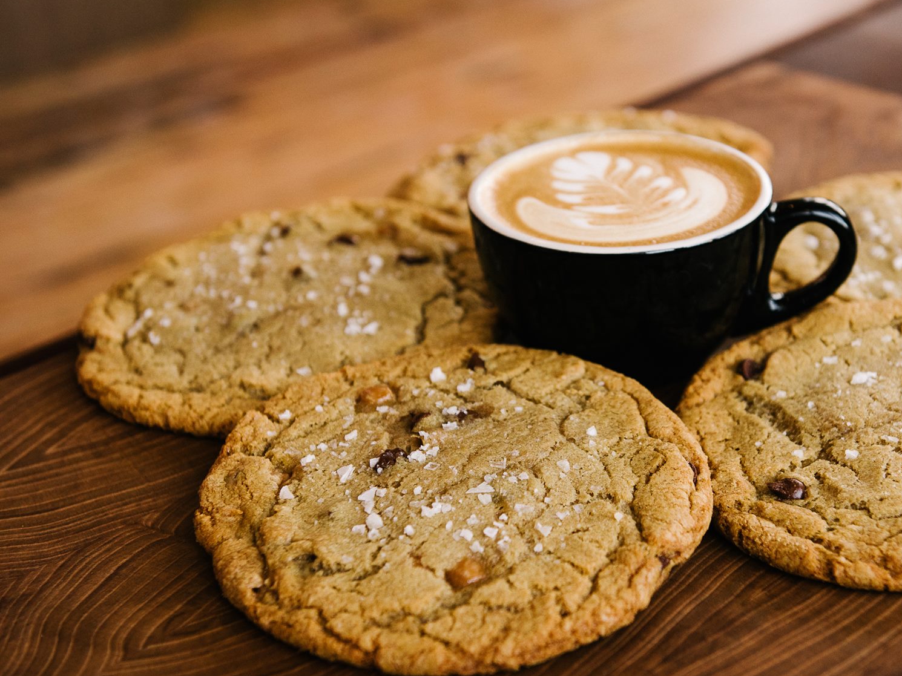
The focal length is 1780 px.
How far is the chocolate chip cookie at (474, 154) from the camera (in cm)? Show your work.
Edge pixels: (392, 192), (754, 130)
Physical size ~ 13.1 cm
Size in pixels = sqrt((754 - 392)**2 + (192 - 130)**2) = 367 px
Depth = focal length * physical size / size in pixels = 1780 * 13.1 / 367 = 63.5 cm
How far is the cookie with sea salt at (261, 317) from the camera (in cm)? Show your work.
Edge pixels: (77, 380), (473, 241)
Physical size ~ 12.7 cm
Size in pixels = sqrt((473 - 77)**2 + (380 - 241)**2) = 420 px
Depth = focal length * physical size / size in pixels = 1780 * 12.7 / 420 = 53.8 cm
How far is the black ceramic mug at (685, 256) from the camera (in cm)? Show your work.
Edge pixels: (477, 256), (856, 256)
Physical size ~ 10.5 cm
Size in pixels = 856 - 477 = 379 px
Depth = focal length * physical size / size in pixels = 1780 * 10.5 / 379 = 49.3 cm
